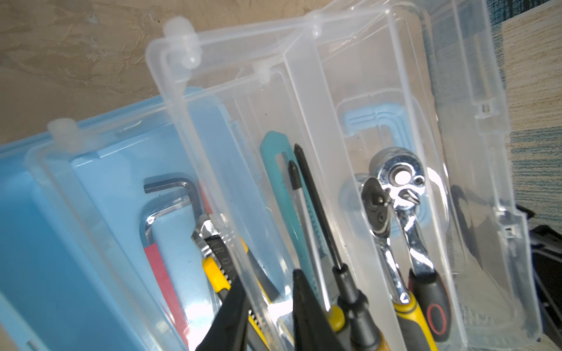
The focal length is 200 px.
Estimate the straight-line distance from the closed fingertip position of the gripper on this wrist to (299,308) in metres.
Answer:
0.025

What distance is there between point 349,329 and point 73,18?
0.296 metres

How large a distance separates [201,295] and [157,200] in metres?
0.106

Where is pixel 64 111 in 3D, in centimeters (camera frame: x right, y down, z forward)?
(-17.2, -4.6, 16.5)

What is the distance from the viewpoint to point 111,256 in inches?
6.99

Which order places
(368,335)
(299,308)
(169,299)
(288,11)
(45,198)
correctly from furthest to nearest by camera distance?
(288,11) > (169,299) > (45,198) > (368,335) > (299,308)

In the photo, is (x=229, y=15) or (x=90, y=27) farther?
(x=229, y=15)

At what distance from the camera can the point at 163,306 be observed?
0.644ft

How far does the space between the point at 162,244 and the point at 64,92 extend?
0.149 meters

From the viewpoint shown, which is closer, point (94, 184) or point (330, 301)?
point (330, 301)

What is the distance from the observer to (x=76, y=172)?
167mm

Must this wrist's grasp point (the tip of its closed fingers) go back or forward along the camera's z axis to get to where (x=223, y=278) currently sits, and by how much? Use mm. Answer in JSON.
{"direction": "forward", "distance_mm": 29}

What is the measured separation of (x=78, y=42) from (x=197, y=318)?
26.9 cm

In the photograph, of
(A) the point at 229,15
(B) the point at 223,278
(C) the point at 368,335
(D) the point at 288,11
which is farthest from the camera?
(D) the point at 288,11

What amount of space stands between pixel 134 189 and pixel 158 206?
0.087ft

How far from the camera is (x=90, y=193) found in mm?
171

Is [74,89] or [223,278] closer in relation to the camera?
[223,278]

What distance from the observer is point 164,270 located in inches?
7.76

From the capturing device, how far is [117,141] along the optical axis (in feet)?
0.599

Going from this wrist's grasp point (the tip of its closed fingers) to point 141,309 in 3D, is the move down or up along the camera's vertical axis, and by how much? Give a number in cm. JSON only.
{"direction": "down", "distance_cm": 7.4}

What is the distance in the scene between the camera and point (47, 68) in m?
0.160

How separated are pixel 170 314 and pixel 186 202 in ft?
0.349

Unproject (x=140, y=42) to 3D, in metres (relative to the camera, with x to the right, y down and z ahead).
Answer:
(-0.125, -0.114, 0.190)

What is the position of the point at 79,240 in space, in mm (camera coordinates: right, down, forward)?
(-162, 57, 167)

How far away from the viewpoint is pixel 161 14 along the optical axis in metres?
0.199

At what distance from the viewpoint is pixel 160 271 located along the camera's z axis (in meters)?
0.195

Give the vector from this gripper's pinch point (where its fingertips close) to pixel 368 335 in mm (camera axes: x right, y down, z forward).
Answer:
(52, 29, 7)
